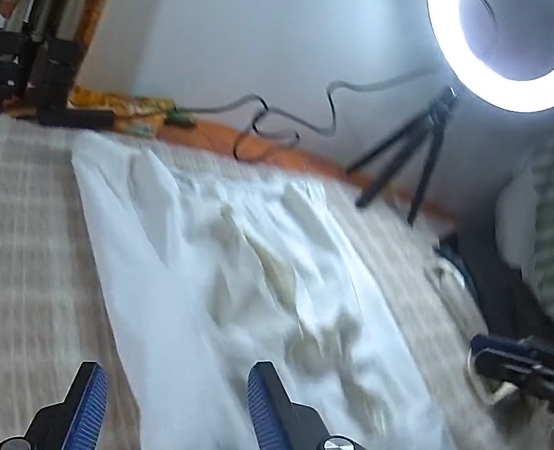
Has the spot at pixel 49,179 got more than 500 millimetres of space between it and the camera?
nope

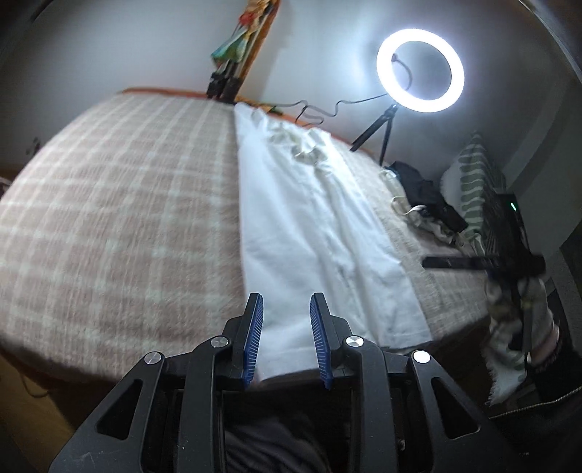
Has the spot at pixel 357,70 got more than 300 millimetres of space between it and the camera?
yep

